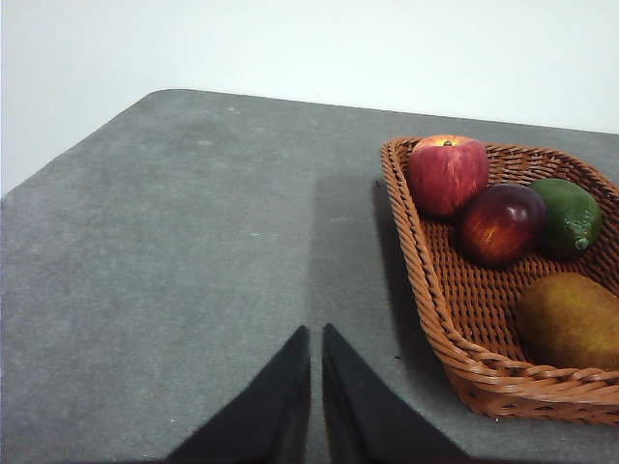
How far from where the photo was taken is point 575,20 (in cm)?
63.4

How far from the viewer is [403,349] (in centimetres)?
27.8

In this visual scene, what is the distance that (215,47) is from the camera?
66.7 cm

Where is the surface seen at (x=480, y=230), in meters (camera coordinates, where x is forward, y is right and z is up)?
(0.326, 0.121, 0.001)

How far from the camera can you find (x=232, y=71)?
68.6 cm

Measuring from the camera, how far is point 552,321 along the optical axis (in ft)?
0.817

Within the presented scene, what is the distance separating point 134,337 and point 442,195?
0.257 metres

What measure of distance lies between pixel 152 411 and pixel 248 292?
0.342ft

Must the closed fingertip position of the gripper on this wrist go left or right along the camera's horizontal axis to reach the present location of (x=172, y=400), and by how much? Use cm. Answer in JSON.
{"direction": "left", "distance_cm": 7.7}

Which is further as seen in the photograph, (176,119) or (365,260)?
(176,119)

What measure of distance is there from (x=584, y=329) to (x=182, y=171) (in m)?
0.381

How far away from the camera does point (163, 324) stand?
279 millimetres

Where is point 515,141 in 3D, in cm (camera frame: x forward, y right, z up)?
(64.1, 28.9, 13.2)

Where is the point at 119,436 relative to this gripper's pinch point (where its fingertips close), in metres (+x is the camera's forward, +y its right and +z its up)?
(0.091, -0.097, -0.070)

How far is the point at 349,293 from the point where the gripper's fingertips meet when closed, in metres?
0.199

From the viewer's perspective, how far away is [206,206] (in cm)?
40.8

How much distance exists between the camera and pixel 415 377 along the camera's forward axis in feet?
0.857

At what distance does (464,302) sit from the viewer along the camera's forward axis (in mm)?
311

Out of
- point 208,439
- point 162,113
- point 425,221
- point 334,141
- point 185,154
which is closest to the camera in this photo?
point 208,439

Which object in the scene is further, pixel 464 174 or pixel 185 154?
pixel 185 154

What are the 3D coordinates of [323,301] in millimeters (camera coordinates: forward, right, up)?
(311, 5, -49)

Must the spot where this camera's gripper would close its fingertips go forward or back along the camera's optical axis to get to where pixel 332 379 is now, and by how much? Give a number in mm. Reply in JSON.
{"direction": "back", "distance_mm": 26}

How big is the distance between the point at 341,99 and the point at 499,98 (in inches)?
9.86

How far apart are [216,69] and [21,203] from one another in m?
0.392

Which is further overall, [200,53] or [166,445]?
[200,53]

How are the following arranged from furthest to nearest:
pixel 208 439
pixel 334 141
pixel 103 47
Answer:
pixel 103 47 → pixel 334 141 → pixel 208 439

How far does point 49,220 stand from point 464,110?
60.9cm
